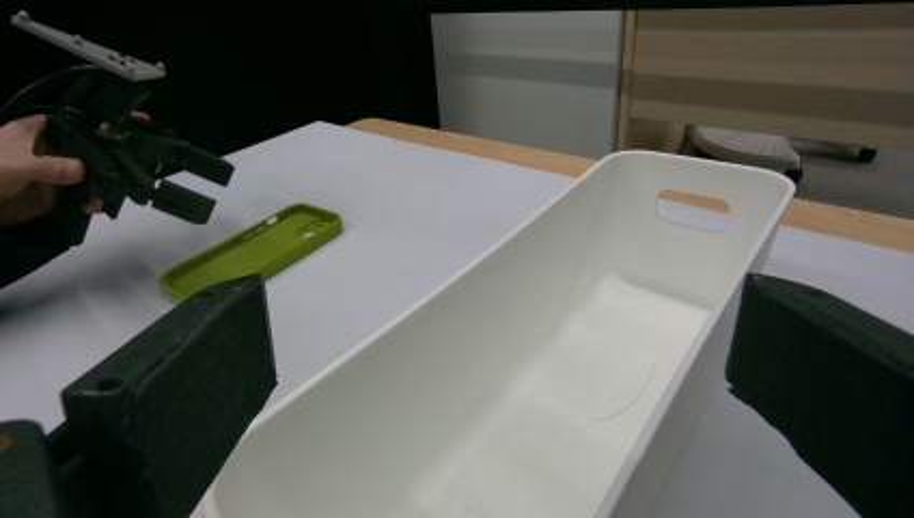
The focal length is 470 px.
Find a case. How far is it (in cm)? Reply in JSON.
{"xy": [253, 251], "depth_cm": 42.5}
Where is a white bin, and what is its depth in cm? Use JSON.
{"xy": [561, 357], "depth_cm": 27.4}
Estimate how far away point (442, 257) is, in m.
0.38
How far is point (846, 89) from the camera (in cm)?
110.5
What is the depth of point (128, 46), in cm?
102.9
